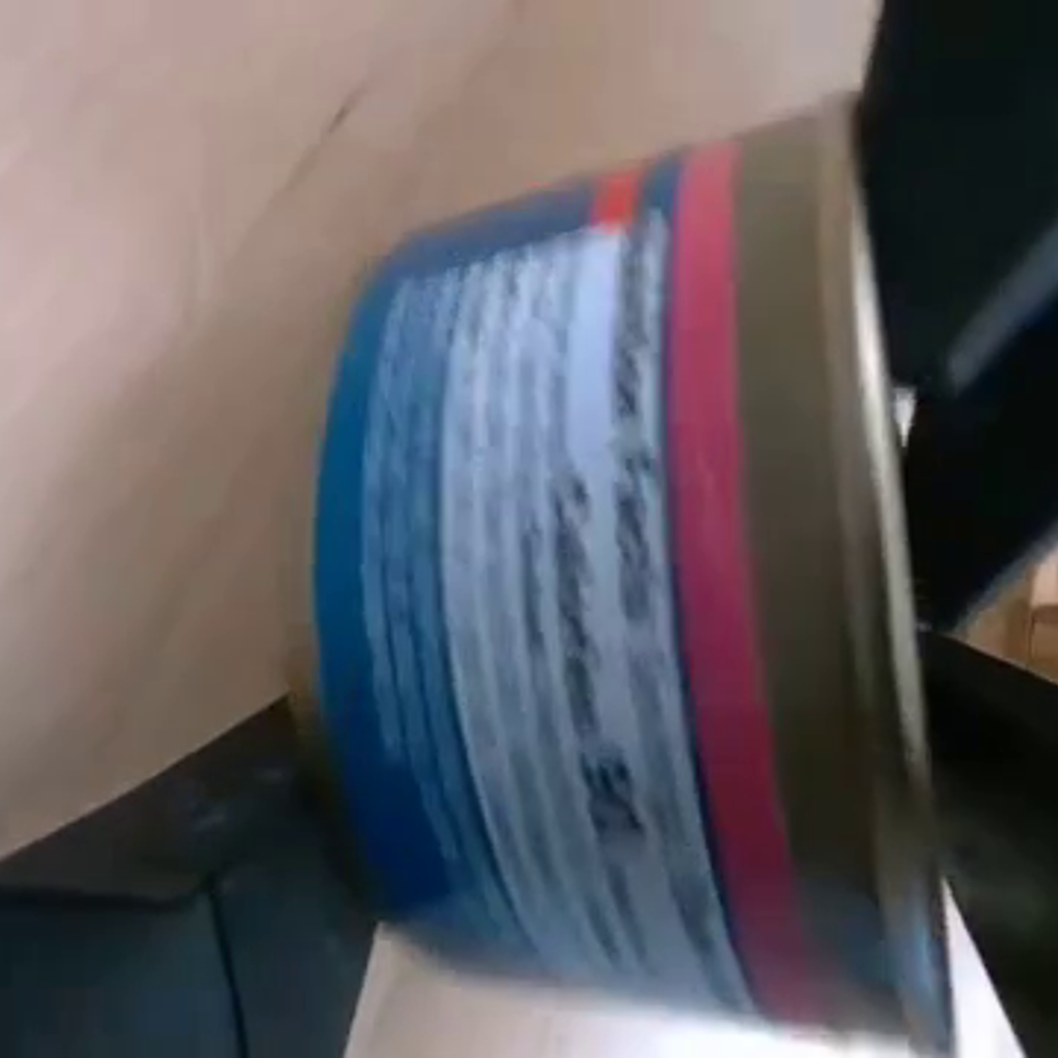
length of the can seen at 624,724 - 73 mm.
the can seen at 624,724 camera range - 72 mm.
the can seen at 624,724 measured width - 47 mm.
